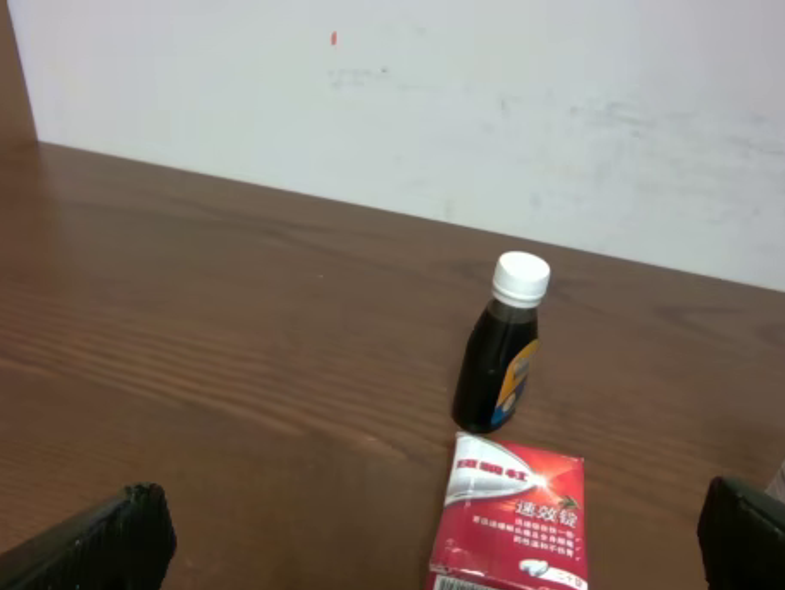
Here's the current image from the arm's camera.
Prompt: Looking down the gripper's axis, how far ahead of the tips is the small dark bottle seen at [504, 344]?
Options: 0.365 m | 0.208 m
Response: 0.208 m

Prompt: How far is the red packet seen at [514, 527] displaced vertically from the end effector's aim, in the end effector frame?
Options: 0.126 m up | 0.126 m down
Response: 0.126 m down

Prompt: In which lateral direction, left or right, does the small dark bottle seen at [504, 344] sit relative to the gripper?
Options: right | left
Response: right

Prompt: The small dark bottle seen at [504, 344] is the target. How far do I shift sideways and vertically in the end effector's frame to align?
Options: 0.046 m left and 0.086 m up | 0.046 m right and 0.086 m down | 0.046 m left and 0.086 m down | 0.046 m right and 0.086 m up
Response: 0.046 m right and 0.086 m down

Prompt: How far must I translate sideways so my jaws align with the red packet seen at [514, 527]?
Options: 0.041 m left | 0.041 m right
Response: 0.041 m right

